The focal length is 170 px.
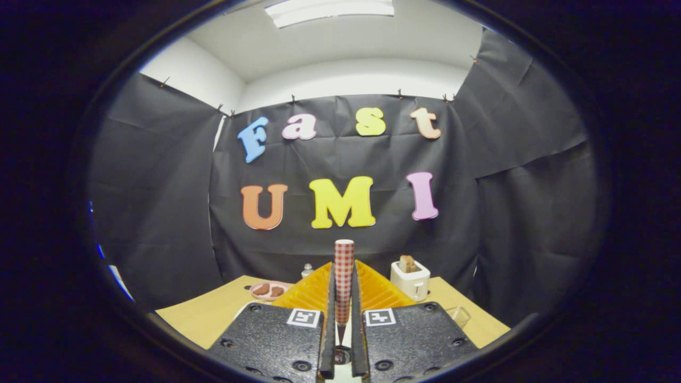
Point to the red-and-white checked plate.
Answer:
[343, 277]

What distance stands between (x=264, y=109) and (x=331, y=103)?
504 mm

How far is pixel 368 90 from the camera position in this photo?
1069 mm

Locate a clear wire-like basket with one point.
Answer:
(458, 315)

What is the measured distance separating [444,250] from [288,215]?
957 millimetres

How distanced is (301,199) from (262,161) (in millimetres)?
379

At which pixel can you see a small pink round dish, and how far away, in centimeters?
(267, 290), 67.2 centimeters

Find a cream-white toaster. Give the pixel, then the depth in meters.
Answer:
(410, 279), 0.542 meters

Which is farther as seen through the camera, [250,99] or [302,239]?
[250,99]

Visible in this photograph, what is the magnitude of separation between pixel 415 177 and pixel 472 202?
449 mm

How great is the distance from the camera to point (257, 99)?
116.7 centimetres

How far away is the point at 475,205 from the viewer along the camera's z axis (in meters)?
0.875

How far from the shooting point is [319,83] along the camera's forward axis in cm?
113.0

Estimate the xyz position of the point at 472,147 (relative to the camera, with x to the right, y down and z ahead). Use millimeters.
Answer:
(830, -363, 843)

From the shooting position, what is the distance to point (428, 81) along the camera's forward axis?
3.456ft

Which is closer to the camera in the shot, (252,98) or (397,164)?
(397,164)

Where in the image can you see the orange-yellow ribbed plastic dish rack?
[381, 290]

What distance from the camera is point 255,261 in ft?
2.835

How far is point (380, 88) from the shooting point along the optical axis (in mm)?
1068

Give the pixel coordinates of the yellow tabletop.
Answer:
(213,314)

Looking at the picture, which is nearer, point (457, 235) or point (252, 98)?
point (457, 235)

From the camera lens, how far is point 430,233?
89.1 cm

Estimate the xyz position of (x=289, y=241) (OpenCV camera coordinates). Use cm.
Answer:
(-31.0, 29.5, 88.8)
